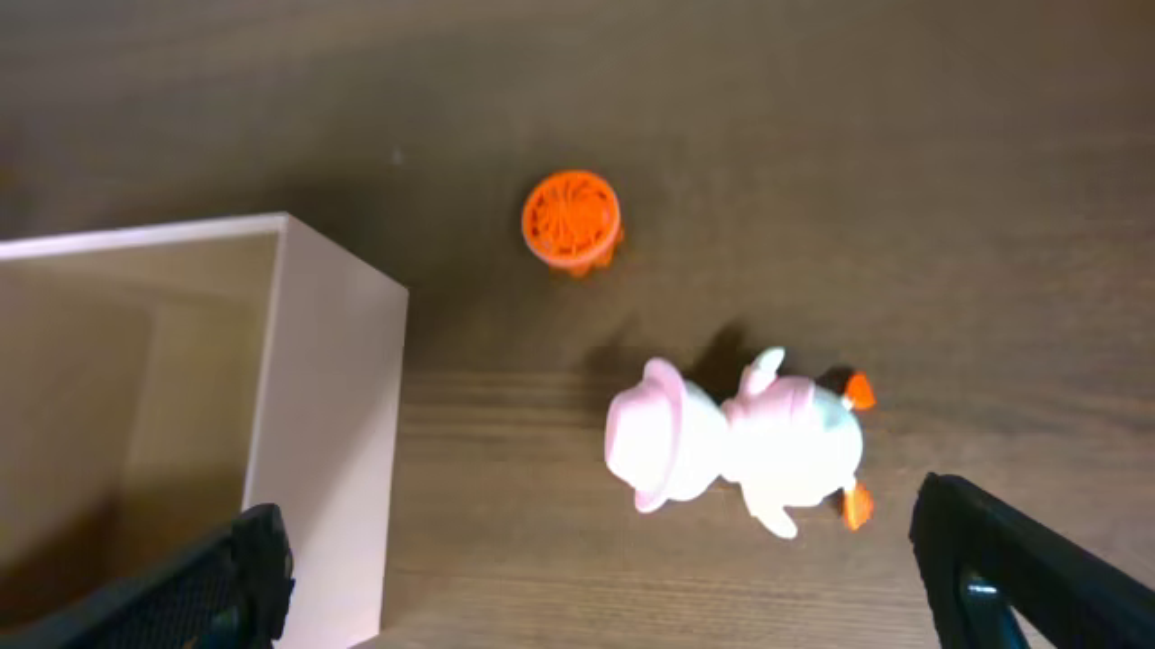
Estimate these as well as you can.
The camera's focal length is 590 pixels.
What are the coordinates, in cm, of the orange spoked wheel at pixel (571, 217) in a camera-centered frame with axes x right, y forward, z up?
(-0.1, 30.6, 5.5)

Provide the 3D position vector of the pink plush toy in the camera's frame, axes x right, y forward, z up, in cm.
(8.4, 23.9, -4.9)

